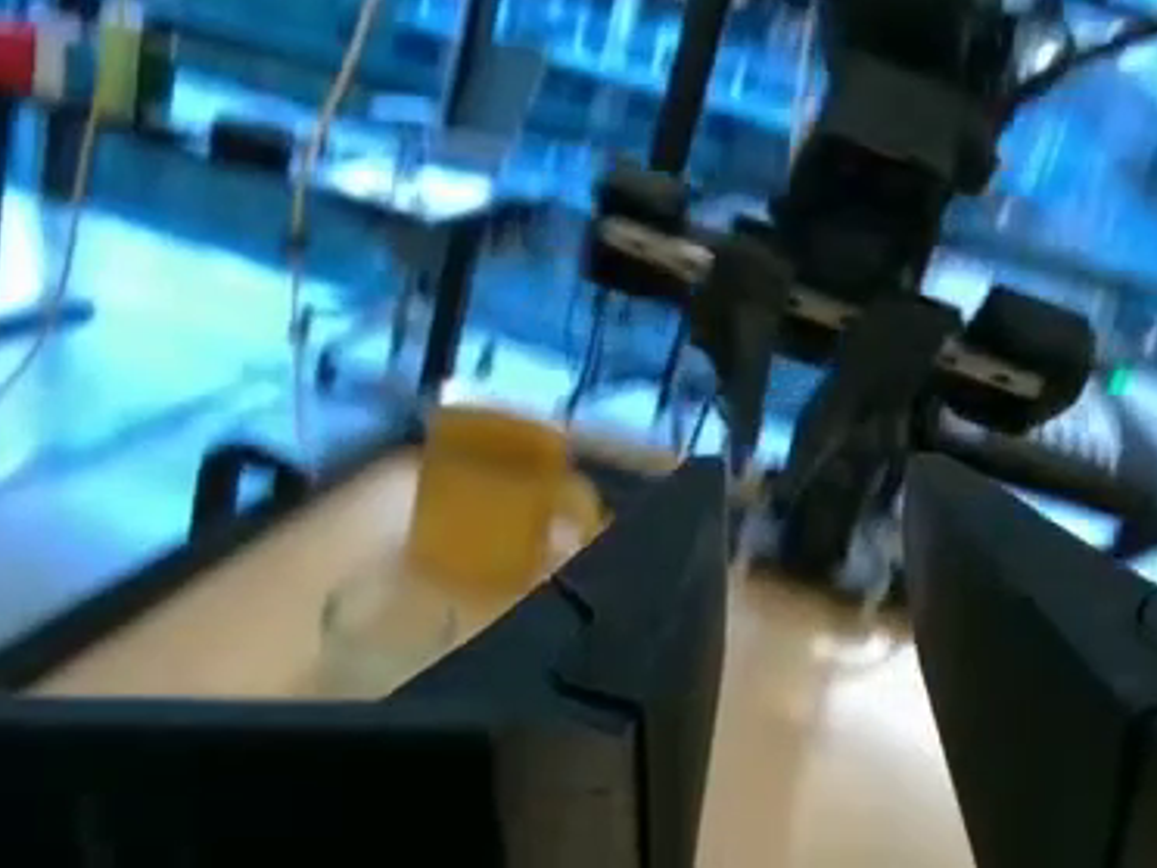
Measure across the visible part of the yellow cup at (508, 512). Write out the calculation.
Real span ≈ 12.0 cm
Edge pixels: (495, 590), (524, 419)
Span in pixels = √((524 − 495)² + (590 − 419)²) = 173 px
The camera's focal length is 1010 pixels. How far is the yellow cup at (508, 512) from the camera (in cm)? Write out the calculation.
Distance = focal length × real span / span in pixels = 1010 × 12.0 / 173 = 70.1 cm
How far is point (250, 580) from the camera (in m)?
0.630
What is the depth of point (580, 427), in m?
0.989
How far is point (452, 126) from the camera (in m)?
3.476
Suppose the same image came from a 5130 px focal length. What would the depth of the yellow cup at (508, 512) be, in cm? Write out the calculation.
Distance = focal length × real span / span in pixels = 5130 × 12.0 / 173 = 355.8 cm
